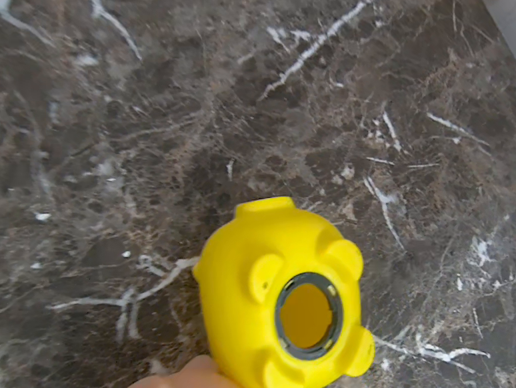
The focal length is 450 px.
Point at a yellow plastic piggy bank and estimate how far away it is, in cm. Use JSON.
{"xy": [278, 268], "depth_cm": 24.0}
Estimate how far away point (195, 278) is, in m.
0.328
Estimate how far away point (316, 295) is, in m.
0.267
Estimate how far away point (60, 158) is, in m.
0.310
